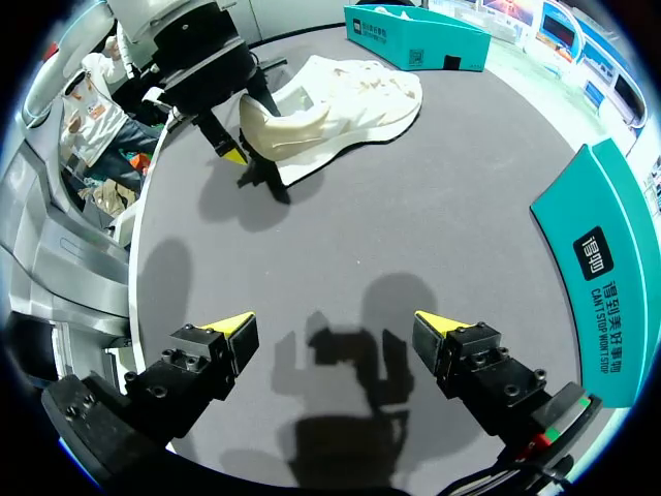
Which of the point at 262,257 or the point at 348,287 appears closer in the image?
the point at 348,287

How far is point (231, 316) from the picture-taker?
0.214 m

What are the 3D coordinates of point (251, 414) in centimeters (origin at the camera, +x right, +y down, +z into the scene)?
(-9.0, 19.2, 16.6)

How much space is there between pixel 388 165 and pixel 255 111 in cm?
17.6

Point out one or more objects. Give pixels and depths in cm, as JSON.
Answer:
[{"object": "white shoe", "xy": [345, 97], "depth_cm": 21.6}]

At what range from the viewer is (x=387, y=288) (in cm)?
20.8

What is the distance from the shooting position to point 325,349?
0.626 feet

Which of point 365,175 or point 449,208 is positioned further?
point 365,175

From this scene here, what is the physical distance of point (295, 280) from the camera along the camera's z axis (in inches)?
8.77

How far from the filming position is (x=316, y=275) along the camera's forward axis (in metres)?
0.222

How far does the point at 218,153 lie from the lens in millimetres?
213

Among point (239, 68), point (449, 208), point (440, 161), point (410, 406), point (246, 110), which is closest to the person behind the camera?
point (239, 68)

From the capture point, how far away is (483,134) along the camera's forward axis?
27.7 centimetres

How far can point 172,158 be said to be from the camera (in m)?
0.358

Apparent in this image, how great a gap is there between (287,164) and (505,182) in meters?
0.307

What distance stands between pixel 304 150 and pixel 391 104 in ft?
0.433

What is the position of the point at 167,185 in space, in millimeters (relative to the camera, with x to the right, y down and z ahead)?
(-322, -101, 323)

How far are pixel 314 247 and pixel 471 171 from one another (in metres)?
0.235
